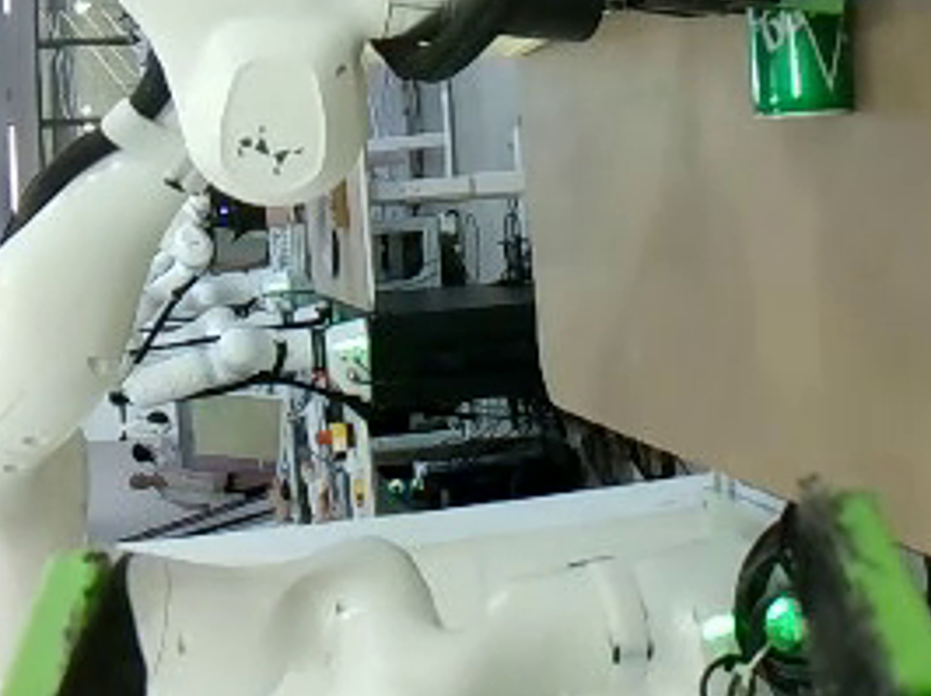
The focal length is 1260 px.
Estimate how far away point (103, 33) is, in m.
5.288
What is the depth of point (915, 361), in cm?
60.2
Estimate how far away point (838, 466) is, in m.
0.675
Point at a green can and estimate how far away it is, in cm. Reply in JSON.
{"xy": [803, 33], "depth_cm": 62.2}
